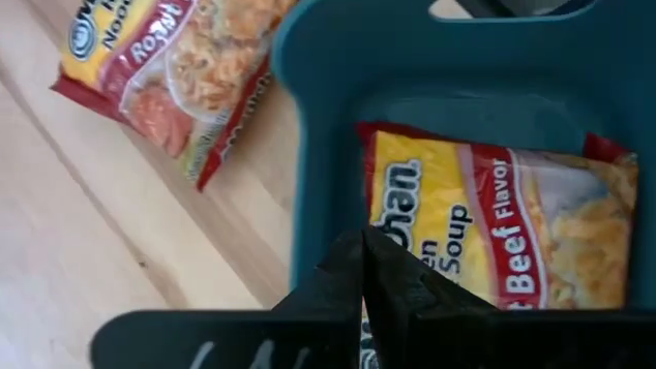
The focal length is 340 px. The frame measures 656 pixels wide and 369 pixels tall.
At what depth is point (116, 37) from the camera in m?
0.163

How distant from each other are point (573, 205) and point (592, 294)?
0.109 ft

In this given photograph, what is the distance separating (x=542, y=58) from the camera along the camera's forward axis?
13.2 cm

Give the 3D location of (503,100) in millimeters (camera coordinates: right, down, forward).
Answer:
(82, -39, 156)

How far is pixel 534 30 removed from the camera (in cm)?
11.7

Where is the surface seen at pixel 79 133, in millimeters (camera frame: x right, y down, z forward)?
(-158, -32, 213)

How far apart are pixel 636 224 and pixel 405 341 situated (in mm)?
120

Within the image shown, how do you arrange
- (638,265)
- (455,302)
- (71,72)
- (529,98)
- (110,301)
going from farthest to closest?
(110,301), (71,72), (529,98), (638,265), (455,302)

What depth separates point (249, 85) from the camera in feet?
0.526

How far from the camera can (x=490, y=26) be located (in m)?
0.117

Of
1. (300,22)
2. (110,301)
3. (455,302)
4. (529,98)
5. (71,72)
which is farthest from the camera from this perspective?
(110,301)

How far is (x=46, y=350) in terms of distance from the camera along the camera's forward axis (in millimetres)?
218

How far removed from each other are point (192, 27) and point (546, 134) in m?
0.169

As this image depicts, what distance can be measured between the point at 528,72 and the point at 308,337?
155 millimetres

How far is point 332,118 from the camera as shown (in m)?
0.147

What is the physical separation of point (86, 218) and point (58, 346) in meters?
0.087

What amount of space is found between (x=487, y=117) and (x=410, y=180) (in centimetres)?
5.8

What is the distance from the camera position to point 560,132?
5.92 inches

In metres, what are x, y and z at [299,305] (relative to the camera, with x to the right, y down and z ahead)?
(-0.005, 0.022, 0.059)

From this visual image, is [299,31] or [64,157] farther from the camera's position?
[64,157]

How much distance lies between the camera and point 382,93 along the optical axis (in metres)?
0.163

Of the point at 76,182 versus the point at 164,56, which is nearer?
the point at 164,56

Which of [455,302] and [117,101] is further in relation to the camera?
[117,101]
